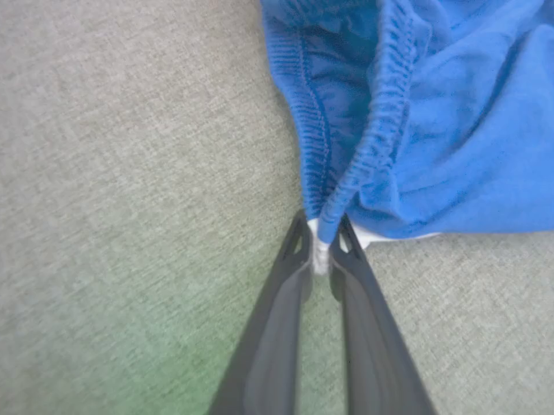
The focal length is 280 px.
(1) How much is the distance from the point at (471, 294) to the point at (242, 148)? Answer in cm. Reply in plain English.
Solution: 10.7 centimetres or so.
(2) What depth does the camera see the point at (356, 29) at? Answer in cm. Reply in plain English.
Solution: That's 9.8 centimetres.
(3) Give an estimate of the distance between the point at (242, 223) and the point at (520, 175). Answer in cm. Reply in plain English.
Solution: Somewhere around 10.5 centimetres.
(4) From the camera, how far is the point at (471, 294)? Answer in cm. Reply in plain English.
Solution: Depth: 10.5 centimetres.
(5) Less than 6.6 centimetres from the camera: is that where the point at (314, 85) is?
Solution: No.
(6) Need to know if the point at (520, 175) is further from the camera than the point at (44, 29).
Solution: No.
